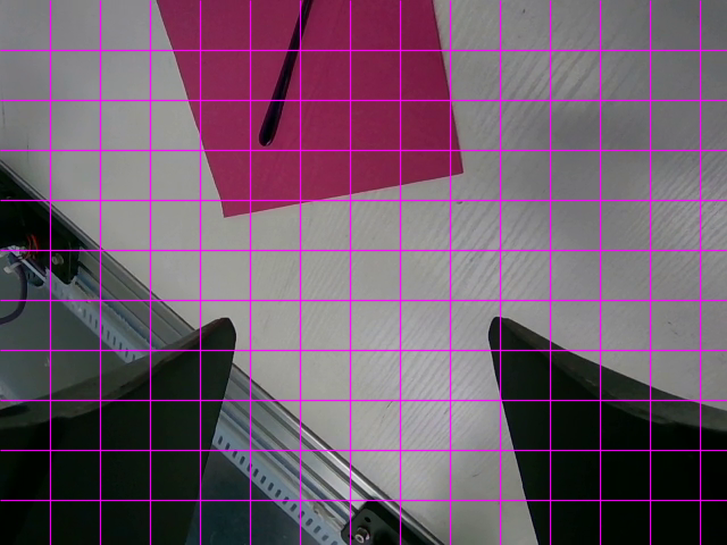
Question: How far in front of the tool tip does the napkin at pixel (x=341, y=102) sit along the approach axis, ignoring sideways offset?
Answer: The approach depth from the fingertips to the napkin at pixel (x=341, y=102) is about 18.0 centimetres.

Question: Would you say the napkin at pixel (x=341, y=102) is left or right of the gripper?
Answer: The side of the gripper that the napkin at pixel (x=341, y=102) is on is the left.

